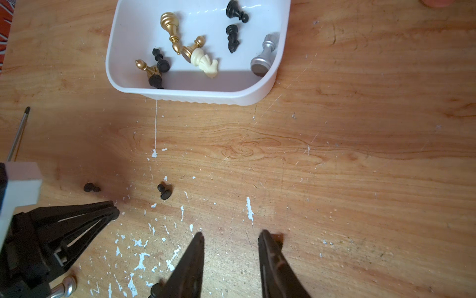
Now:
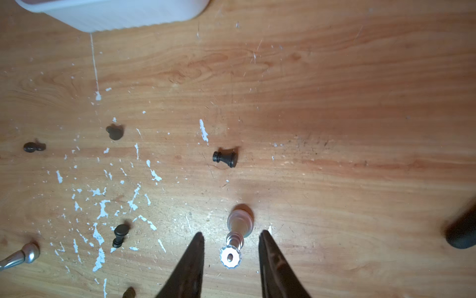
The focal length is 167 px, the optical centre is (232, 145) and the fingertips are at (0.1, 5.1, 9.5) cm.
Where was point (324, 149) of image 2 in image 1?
[379, 260]
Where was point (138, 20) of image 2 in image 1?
[201, 101]
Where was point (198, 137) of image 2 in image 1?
[243, 214]
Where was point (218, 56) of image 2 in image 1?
[271, 141]
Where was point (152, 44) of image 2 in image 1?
[210, 118]
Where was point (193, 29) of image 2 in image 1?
[250, 111]
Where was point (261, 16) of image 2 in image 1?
[318, 111]
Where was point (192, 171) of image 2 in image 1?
[234, 247]
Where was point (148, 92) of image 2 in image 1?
[200, 160]
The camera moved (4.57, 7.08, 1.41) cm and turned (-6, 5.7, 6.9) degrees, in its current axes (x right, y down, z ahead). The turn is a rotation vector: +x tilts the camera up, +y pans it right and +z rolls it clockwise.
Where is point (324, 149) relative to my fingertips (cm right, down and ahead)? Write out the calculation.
In image 1: (379, 260)
Lens distortion: small, but non-square pixels can throw off triangulation
Depth by eye ~ 18.6 cm
Right of the camera = (x - centre x) * depth / focal length = (324 - 232) * 18.6 / 167 = 10.2 cm
Down from the camera = (y - centre y) * depth / focal length = (149 - 145) * 18.6 / 167 = 0.4 cm
Offset = (right, down, depth) - fingertips = (10.2, 0.4, 18.6) - (0.1, 5.1, 9.5) = (10.1, -4.7, 9.1) cm
Would closing now pinch that exact spot? no
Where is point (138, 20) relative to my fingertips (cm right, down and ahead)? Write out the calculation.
In image 1: (201, 101)
Lens distortion: small, but non-square pixels can throw off triangulation
Depth by eye ~ 21.3 cm
Right of the camera ~ -12.0 cm
Down from the camera ~ -14.8 cm
Offset = (right, down, depth) - fingertips = (-12.0, -14.8, 21.3) - (0.1, 5.1, 9.5) = (-12.1, -19.9, 11.8) cm
Would closing now pinch that exact spot? no
